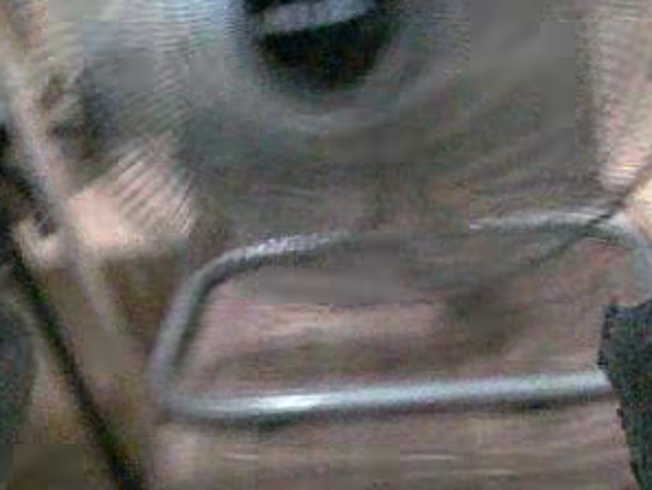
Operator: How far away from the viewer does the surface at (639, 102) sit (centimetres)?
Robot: 49.7
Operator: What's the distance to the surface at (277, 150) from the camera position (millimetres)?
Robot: 535
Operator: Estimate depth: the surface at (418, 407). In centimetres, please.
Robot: 57.6
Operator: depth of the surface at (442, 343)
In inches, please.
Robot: 24.9
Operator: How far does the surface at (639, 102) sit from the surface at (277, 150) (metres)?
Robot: 0.203
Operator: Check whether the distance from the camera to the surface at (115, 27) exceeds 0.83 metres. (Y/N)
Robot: N
